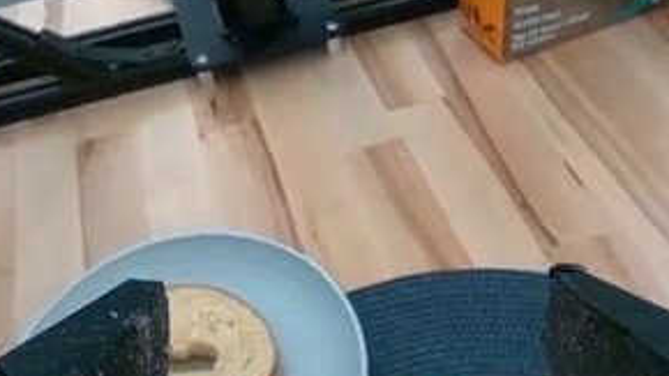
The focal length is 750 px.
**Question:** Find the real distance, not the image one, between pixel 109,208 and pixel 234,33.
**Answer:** 17.8 centimeters.

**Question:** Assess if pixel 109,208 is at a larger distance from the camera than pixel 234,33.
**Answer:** No.

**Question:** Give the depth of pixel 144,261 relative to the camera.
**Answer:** 44.2 centimeters.

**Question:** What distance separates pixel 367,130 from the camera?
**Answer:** 53.7 centimeters.

